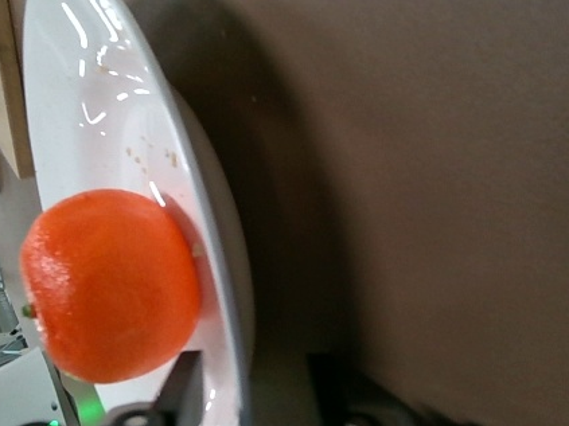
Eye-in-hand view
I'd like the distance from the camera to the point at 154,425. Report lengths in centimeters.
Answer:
Maybe 12.0 centimeters.
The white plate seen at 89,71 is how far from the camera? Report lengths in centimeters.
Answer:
Depth: 22.5 centimeters.
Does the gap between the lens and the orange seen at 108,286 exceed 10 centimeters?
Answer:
yes
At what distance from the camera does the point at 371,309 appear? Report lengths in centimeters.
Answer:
Approximately 13.3 centimeters.
